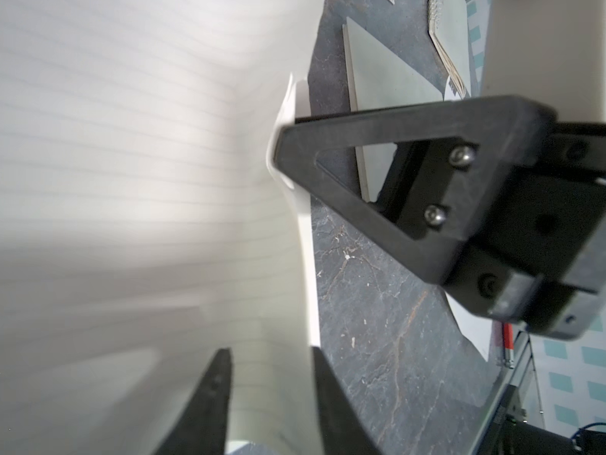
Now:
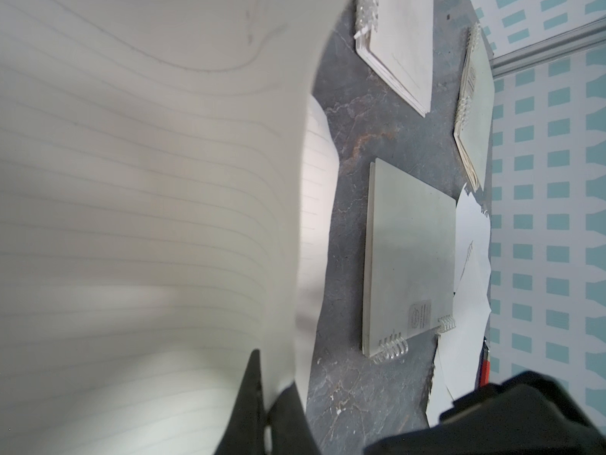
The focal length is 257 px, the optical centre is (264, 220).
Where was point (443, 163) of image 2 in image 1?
[422, 56]
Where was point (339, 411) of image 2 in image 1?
[347, 256]
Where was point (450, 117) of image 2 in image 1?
[422, 15]
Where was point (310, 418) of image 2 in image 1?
[316, 250]
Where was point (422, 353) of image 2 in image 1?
hidden
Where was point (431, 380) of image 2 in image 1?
hidden
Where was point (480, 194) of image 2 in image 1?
hidden
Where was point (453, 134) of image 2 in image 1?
[428, 32]
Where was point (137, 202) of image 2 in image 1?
out of view
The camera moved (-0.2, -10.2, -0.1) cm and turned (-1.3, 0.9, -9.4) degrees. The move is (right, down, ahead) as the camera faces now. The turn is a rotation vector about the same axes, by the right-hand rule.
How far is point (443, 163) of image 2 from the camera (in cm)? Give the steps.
Same point in image 1: (422, 56)
Lens distortion: small, but non-square pixels can throw off triangulation
Depth ≈ 33.7 cm
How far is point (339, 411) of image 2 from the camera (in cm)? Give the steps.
Same point in image 1: (347, 256)
Lens distortion: small, but non-square pixels can throw off triangulation
Depth ≈ 18.8 cm
